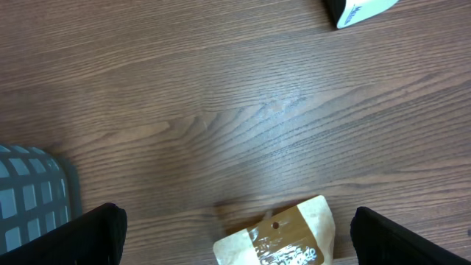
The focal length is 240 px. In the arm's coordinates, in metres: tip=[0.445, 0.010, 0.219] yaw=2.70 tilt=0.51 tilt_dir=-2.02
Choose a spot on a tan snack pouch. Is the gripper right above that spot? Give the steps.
Tan snack pouch: pixel (290, 239)
Going straight down, the gripper lands at: (234, 168)
Error right in the image ~ 0.064 m
Error up in the image ~ -0.076 m
Image right, in the arm's axes = (cos(yaw), sin(yaw)) = (cos(2.70), sin(2.70)) = (-0.904, 0.427)
Image up, in the arm's axes = (-sin(yaw), cos(yaw)) = (-0.427, -0.904)
Move = error right * image right + error up * image up = 0.064 * (-0.904, 0.427) + (-0.076) * (-0.427, -0.904) = (-0.025, 0.096) m
Goal = tip + move = (0.445, 0.010) + (-0.025, 0.096) = (0.420, 0.106) m
Length of the move = sqrt((-0.025)**2 + 0.096**2) = 0.099 m
Lined up (within 0.02 m)? 0.099 >= 0.02, so no
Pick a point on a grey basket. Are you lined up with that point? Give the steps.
Grey basket: pixel (38, 195)
Going straight down, the gripper lands at: (234, 168)
Error right in the image ~ -0.190 m
Error up in the image ~ -0.021 m
Image right, in the arm's axes = (cos(yaw), sin(yaw)) = (cos(2.70), sin(2.70)) = (-0.904, 0.427)
Image up, in the arm's axes = (-sin(yaw), cos(yaw)) = (-0.427, -0.904)
Move = error right * image right + error up * image up = -0.190 * (-0.904, 0.427) + (-0.021) * (-0.427, -0.904) = (0.181, -0.062) m
Goal = tip + move = (0.445, 0.010) + (0.181, -0.062) = (0.626, -0.052) m
Length of the move = sqrt(0.181**2 + (-0.062)**2) = 0.191 m
Lined up (within 0.02 m)? 0.191 >= 0.02, so no
